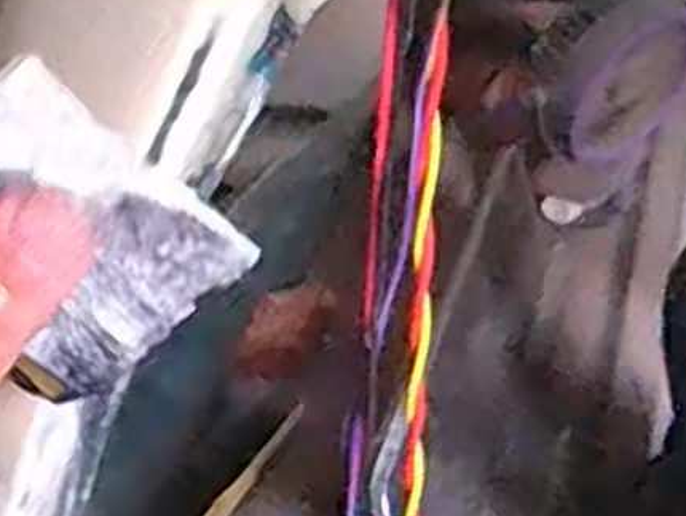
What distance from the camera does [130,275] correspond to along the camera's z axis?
9.95 inches

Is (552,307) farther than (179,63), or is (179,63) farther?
(552,307)

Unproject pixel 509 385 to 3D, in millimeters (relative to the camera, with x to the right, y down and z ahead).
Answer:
(135, 105, 1015)

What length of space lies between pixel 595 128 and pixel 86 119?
0.909 meters

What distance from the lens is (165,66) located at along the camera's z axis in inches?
9.41

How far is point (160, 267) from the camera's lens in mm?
253

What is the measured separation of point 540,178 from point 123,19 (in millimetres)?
900

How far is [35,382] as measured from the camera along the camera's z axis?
0.856ft

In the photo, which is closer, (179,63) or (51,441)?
(179,63)

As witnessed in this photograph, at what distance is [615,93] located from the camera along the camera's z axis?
1070mm

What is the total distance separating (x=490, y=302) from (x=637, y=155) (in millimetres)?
187

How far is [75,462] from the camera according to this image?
12.98 inches

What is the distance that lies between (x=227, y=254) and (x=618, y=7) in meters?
0.847

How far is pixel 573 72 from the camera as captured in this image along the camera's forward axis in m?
1.061

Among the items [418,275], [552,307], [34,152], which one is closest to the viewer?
[34,152]

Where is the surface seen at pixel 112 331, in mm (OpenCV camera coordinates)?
(-49, 16, 260)

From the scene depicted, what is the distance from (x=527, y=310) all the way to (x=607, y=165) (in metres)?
0.152

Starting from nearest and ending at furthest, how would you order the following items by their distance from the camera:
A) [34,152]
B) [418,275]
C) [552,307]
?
[34,152]
[418,275]
[552,307]

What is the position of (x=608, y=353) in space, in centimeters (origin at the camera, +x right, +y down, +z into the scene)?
(22.2, 8.1, 104.9)

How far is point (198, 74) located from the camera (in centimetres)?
24.6

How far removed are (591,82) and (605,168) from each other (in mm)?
80

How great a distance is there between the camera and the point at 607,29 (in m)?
1.045
